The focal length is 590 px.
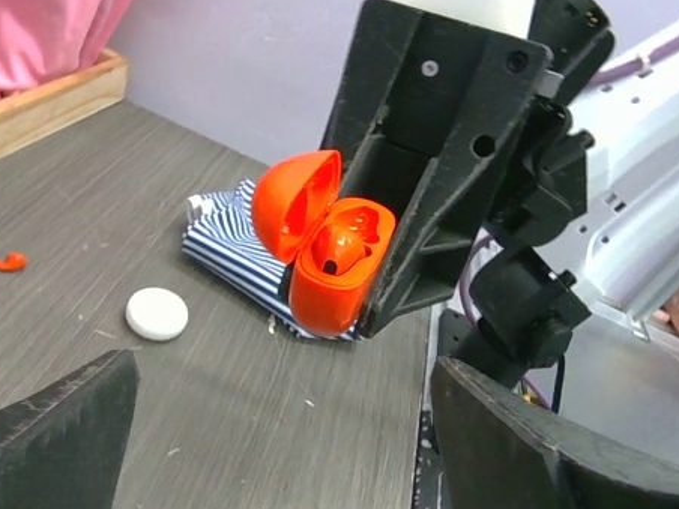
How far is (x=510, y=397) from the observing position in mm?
112

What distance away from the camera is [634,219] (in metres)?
0.454

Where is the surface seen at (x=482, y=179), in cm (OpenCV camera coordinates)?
(5.2, -2.7, 22.4)

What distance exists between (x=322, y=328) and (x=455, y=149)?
8.3cm

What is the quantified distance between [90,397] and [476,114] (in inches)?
6.34

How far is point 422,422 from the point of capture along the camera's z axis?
50.3 cm

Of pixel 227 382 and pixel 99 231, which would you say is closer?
pixel 227 382

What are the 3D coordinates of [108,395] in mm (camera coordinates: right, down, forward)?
(-49, 30, 119)

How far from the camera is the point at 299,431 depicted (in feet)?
1.443

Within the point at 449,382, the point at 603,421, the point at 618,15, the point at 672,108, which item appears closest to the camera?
the point at 449,382

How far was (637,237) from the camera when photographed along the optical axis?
17.88 inches

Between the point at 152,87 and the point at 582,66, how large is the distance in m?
0.616

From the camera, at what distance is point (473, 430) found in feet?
0.377

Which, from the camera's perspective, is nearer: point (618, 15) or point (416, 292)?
point (416, 292)

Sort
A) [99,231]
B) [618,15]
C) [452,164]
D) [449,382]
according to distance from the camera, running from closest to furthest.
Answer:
1. [449,382]
2. [452,164]
3. [99,231]
4. [618,15]

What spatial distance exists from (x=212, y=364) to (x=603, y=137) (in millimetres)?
313

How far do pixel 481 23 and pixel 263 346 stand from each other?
1.100 feet

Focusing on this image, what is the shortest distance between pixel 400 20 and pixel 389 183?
61mm

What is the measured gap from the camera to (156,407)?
0.404m

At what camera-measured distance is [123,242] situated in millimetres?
529

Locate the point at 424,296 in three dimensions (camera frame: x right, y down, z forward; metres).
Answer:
(0.032, 0.016, 0.225)

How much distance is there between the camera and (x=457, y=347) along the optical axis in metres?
0.551

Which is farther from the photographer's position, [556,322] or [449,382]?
[556,322]
